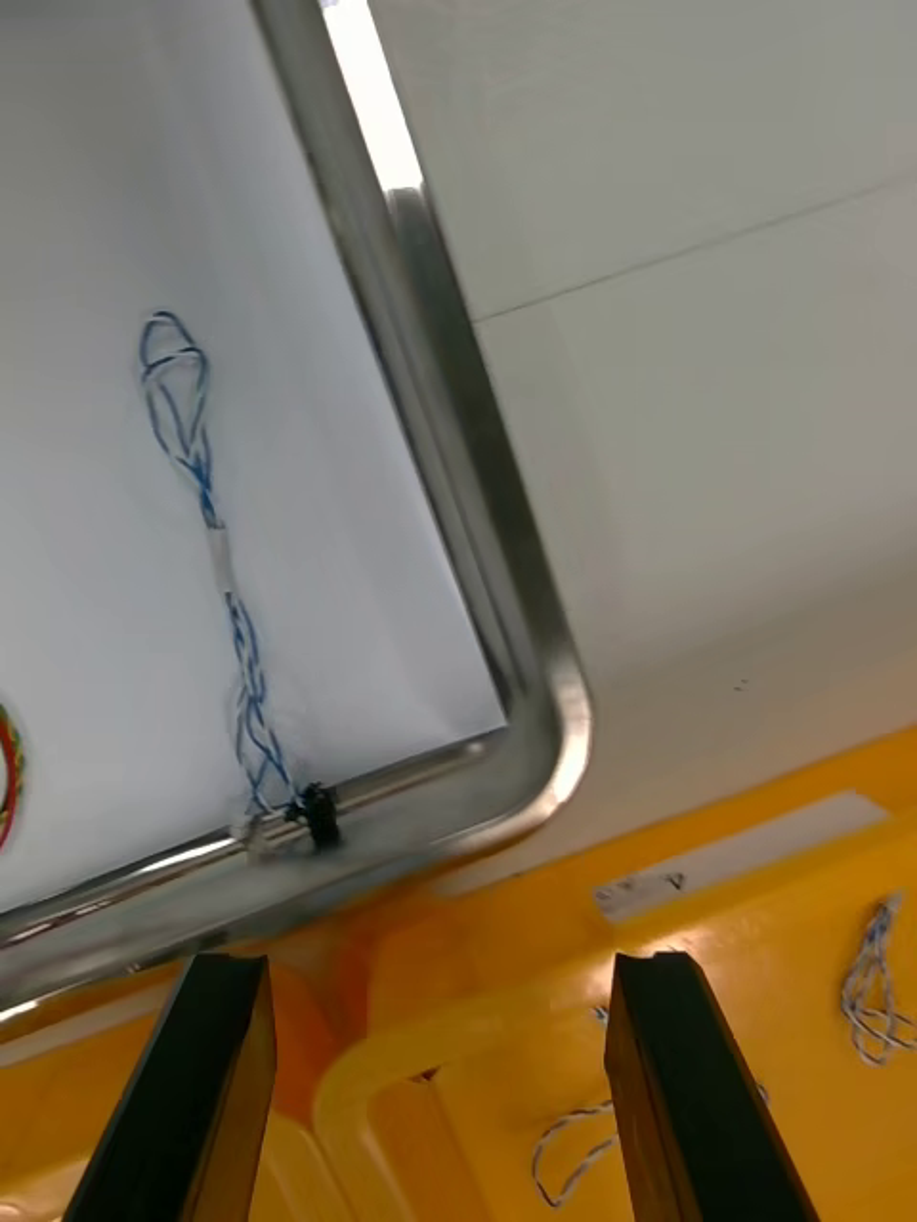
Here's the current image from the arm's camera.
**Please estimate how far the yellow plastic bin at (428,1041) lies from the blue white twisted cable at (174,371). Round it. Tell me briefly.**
Just about 19 centimeters.

